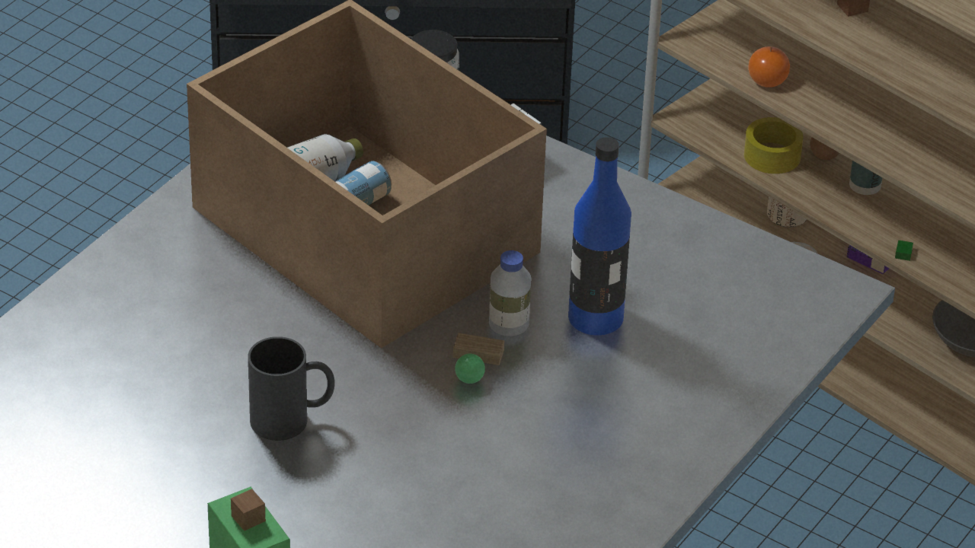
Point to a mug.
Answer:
(281,387)

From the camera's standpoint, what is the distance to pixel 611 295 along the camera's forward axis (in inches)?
161.57

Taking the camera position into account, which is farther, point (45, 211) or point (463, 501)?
point (45, 211)

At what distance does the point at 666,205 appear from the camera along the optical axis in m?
4.361

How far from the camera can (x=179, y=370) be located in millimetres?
4070

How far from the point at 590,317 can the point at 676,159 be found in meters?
1.837

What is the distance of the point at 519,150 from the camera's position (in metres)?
4.111

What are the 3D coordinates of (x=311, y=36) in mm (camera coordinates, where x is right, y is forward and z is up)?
(-249, 4307, 336)

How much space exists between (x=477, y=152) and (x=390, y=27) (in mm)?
218

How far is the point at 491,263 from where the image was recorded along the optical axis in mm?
4201

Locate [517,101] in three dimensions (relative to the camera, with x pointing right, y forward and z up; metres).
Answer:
(0.057, 5.815, 0.329)

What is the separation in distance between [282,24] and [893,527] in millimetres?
1480

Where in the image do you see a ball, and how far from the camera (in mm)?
(470, 368), 4039 mm

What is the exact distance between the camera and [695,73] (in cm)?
613.9

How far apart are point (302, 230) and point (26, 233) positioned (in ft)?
5.546

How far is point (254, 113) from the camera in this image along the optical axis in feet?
14.119

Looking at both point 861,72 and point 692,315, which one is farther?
point 861,72

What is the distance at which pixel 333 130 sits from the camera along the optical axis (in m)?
4.452

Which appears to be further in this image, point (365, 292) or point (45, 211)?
point (45, 211)
